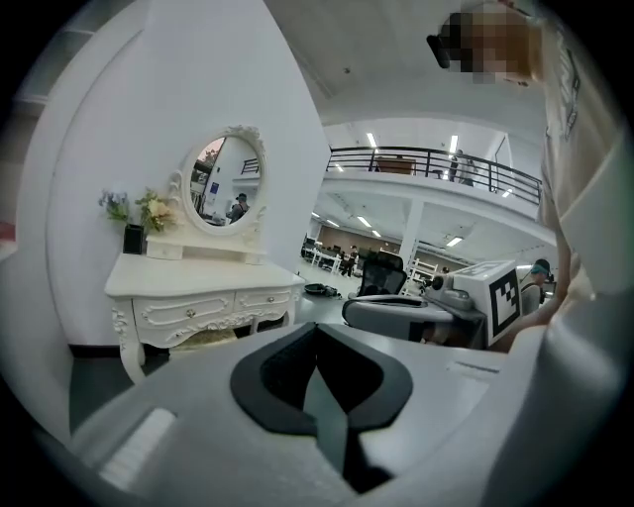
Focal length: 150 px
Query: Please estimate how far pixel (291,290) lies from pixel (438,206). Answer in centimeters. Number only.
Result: 325.8
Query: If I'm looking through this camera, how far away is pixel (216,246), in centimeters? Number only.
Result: 77.7
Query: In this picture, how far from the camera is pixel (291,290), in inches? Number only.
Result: 36.5
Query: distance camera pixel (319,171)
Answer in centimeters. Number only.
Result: 150.0
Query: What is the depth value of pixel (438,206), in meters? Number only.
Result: 2.469
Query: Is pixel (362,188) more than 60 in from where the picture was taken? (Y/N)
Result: Y
